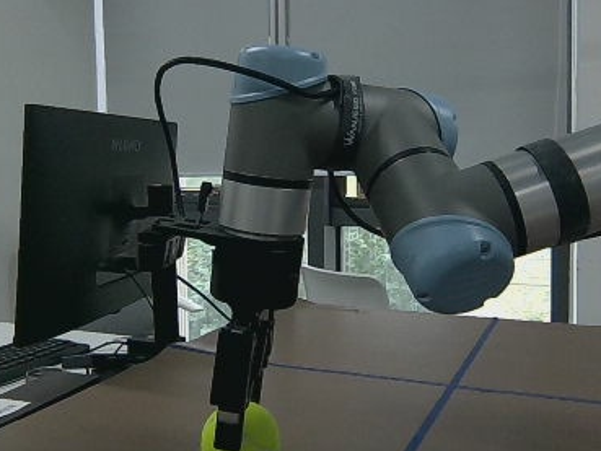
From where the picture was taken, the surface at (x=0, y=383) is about 1.244 m away.
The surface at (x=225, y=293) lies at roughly 0.593 m from the camera.
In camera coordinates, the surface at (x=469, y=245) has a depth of 0.497 m.
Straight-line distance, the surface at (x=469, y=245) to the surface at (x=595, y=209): 0.093 m.
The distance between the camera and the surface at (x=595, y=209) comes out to 0.517 m.
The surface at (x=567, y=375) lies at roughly 0.966 m from the camera.
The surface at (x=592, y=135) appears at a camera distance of 0.529 m.
